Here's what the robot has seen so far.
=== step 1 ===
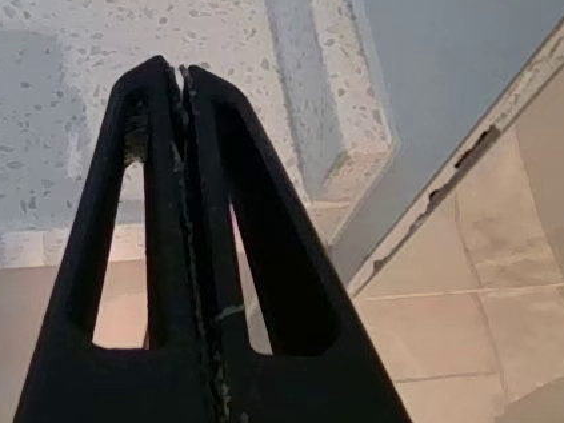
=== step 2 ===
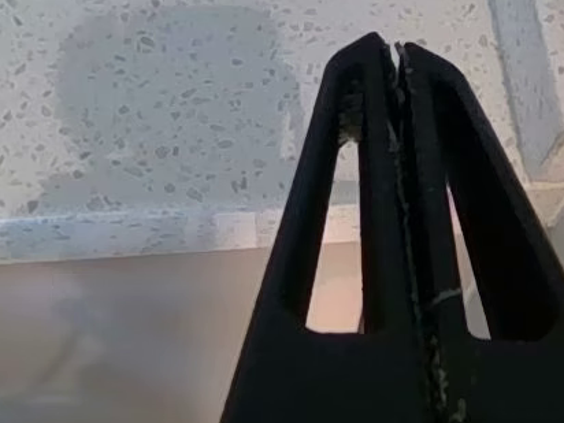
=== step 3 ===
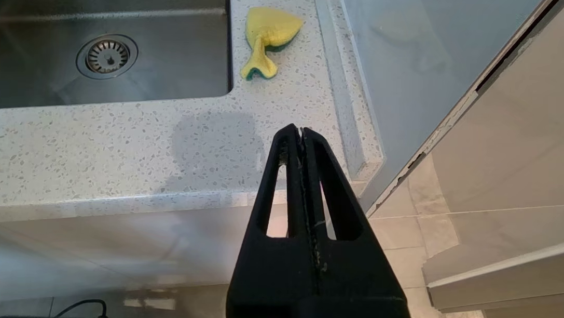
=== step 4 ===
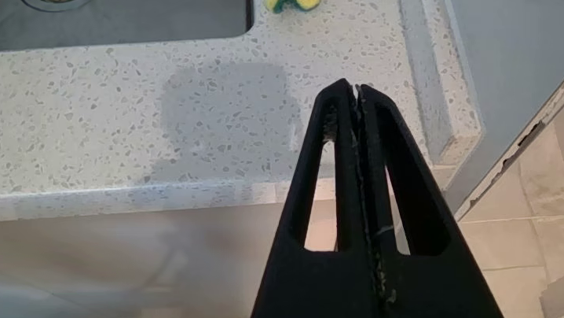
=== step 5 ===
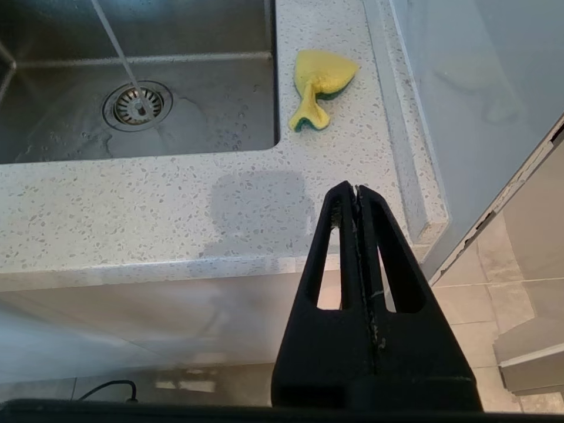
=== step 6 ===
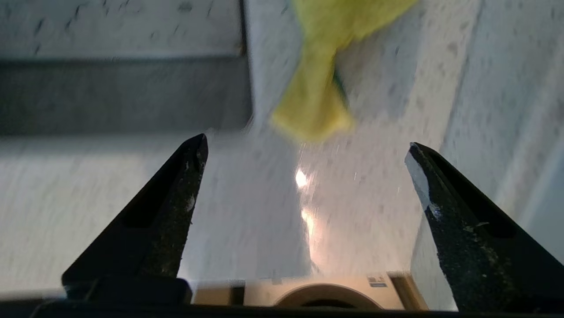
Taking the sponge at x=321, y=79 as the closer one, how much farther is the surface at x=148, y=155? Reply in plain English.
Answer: By about 4.6 cm.
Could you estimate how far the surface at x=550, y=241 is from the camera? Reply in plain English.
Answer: Depth: 11.1 cm.
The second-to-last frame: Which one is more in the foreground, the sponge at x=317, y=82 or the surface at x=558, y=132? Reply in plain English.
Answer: The surface at x=558, y=132, by the look of it.
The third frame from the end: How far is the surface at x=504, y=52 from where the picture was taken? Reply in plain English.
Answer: The surface at x=504, y=52 sits about 22.3 cm away.
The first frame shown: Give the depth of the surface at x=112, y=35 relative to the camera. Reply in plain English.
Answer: 30.5 cm, roughly.
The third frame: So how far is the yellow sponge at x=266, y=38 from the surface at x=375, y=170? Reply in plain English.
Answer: Somewhere around 17.0 cm.
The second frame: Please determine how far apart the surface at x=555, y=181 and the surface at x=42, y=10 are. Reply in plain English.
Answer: Just about 18.5 cm.
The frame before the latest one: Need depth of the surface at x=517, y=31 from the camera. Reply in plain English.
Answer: 16.1 cm from the camera.
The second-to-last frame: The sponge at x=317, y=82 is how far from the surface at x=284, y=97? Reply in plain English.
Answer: 3.6 cm or so.
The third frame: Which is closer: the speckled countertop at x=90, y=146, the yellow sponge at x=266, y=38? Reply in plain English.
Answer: I'd say the speckled countertop.
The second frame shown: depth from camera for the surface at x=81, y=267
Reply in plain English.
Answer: Close to 34.2 cm.
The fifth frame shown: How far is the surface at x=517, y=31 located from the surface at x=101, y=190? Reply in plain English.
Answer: Roughly 30.2 cm.
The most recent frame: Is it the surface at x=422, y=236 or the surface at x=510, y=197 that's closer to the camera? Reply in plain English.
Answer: It's the surface at x=510, y=197.
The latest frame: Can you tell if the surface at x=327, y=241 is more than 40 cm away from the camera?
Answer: no
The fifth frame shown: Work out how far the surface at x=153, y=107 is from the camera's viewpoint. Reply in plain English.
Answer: Its depth is about 66.4 cm.
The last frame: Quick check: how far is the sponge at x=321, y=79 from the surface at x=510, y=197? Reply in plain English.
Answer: ~9.6 cm
